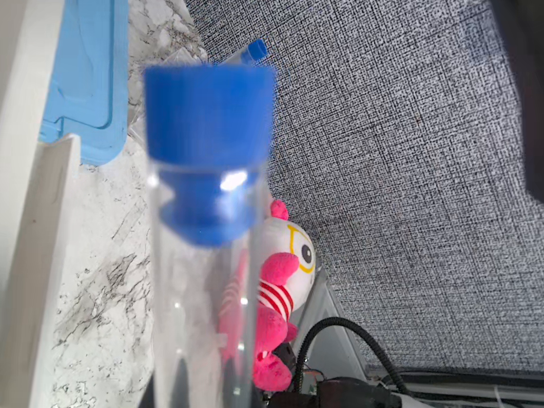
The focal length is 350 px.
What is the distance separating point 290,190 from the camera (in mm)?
672

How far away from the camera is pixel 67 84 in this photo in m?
0.281

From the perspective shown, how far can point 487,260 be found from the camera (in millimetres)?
620

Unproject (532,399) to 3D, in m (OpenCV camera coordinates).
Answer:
(0.384, 0.275, 0.664)

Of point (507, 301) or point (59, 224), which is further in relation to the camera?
point (507, 301)

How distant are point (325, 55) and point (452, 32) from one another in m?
0.156

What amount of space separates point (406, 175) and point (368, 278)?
0.641 ft

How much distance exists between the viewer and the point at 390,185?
2.016 ft

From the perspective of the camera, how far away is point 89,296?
0.918 ft

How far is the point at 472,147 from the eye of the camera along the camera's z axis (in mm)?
557

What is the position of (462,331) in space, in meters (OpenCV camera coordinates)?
(0.302, 0.193, 0.686)

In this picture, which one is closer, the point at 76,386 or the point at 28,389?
the point at 28,389

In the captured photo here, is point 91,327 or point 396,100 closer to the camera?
point 91,327

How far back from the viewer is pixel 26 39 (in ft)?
0.332

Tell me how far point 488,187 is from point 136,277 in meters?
0.499

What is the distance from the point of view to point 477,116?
539 millimetres

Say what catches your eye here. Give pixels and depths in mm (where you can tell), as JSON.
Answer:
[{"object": "blue lid", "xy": [90, 16], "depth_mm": 320}, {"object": "clear blue-capped tube", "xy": [207, 191]}]

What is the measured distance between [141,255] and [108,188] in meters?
0.071
